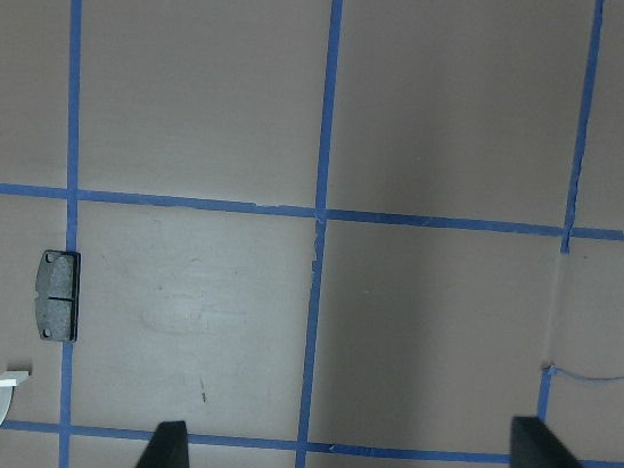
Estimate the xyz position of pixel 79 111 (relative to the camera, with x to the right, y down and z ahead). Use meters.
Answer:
(-0.222, -0.117, 0.502)

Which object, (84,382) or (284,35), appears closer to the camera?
(284,35)

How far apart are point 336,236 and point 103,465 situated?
1.110 ft

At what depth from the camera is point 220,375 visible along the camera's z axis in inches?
20.97

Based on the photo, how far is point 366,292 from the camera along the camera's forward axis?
526 mm

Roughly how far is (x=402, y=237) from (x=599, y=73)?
0.24 meters

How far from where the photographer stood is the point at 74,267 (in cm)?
51.2

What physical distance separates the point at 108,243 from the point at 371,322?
0.27 meters

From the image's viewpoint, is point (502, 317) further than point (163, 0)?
Yes

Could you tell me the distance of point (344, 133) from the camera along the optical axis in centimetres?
50.9

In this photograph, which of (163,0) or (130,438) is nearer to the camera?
(163,0)

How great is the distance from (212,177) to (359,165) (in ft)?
0.47

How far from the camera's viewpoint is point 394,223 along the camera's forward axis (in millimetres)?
520

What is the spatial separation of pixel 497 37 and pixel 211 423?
0.47 m

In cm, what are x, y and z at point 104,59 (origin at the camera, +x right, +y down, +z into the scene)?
(-19.6, -16.4, 49.7)

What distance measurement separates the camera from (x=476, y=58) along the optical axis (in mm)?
504

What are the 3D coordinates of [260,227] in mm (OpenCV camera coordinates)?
(-51, -7, 517)

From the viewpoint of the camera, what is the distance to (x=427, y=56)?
1.650 ft

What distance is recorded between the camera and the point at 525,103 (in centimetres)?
51.0

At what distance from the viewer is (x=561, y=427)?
1.795 ft

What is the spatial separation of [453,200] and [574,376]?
221 millimetres
